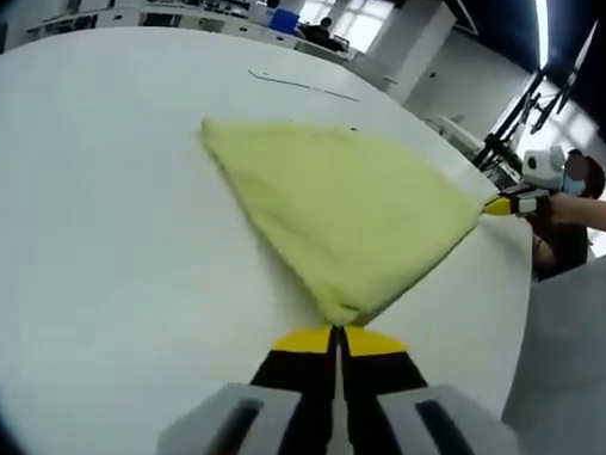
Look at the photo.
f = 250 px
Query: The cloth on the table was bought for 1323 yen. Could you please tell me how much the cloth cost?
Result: 1323 yen
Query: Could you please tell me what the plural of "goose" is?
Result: Geese
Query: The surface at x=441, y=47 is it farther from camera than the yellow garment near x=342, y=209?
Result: Yes
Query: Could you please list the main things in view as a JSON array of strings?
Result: ["cloth", "table", "gripper in the foreground", "second gripper", "thin dark stick-like item", "windows", "ceiling light"]
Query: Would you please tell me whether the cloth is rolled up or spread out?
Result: The cloth is spread out.
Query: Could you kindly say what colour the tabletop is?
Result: The tabletop is white.
